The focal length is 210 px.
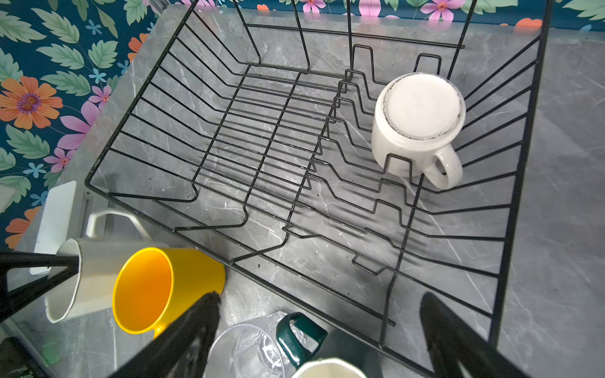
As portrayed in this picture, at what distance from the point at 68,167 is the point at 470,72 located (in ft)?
2.67

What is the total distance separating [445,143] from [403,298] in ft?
0.58

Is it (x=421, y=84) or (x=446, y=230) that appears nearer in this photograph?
(x=421, y=84)

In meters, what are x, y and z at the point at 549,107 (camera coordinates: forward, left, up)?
(0.278, -0.305, 0.093)

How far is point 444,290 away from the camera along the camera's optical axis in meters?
0.25

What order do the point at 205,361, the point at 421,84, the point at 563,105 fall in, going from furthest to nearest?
1. the point at 563,105
2. the point at 421,84
3. the point at 205,361

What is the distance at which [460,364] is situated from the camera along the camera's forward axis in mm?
68

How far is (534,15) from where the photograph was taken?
1.047 feet

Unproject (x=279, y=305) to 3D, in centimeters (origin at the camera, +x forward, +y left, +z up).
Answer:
(28.7, 5.0, -15.7)

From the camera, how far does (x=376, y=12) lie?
1.328ft

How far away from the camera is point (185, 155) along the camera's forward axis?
40.3 cm

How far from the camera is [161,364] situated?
0.203 feet

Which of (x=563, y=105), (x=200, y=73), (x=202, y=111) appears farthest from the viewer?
(x=200, y=73)

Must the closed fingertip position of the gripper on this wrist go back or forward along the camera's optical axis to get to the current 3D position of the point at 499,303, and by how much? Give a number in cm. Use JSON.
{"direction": "forward", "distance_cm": 5.0}

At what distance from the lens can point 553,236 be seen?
9.39 inches

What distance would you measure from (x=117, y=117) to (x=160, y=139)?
0.527ft

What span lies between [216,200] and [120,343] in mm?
245

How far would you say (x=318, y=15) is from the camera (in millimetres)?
439

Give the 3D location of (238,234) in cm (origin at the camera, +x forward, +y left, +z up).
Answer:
(32.9, 12.2, -7.6)

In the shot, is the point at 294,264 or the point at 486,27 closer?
the point at 294,264

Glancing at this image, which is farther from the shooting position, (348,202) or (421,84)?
(348,202)

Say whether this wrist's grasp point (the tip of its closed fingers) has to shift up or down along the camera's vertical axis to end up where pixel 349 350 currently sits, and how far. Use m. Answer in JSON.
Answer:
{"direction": "down", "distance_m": 0.083}

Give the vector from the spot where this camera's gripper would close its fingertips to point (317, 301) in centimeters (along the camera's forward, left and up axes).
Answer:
(18.2, -0.1, -9.5)

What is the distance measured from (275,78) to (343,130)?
0.17 metres

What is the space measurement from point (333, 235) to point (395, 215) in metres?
0.09

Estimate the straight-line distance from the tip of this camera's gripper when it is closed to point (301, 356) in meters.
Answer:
0.12

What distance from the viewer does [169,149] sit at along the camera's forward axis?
0.42 m
